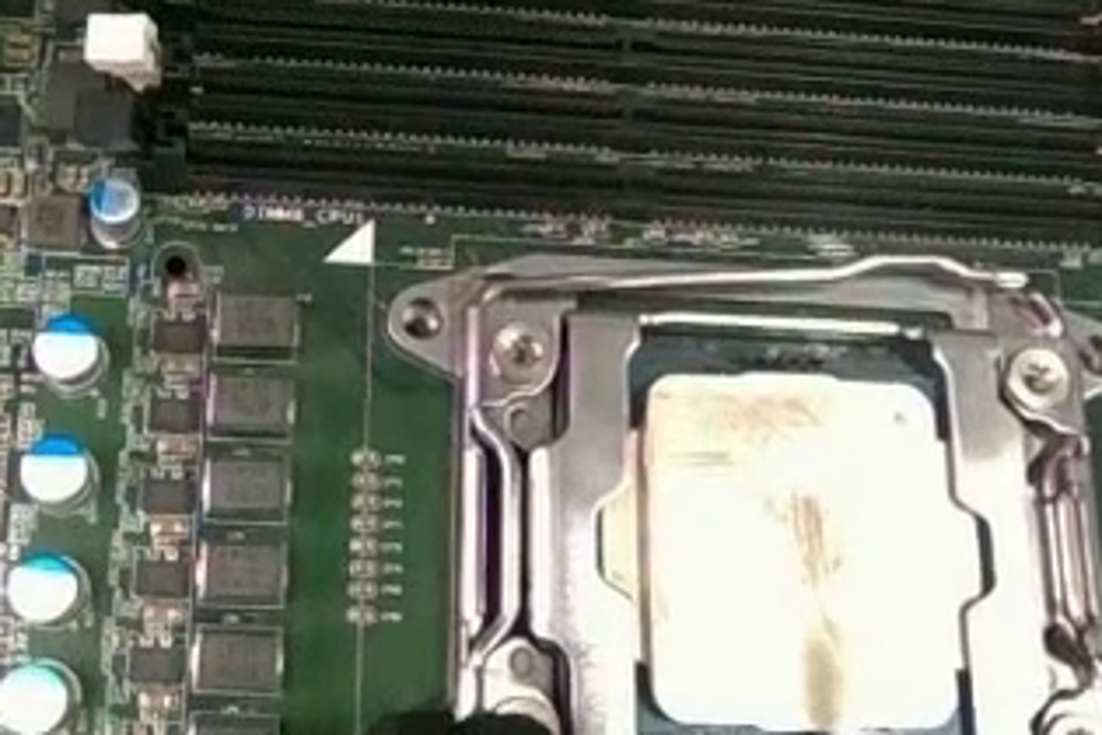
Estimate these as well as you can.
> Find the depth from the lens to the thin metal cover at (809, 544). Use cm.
Its depth is about 17.2 centimeters.
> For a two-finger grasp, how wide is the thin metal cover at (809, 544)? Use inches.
Approximately 1.7 inches.
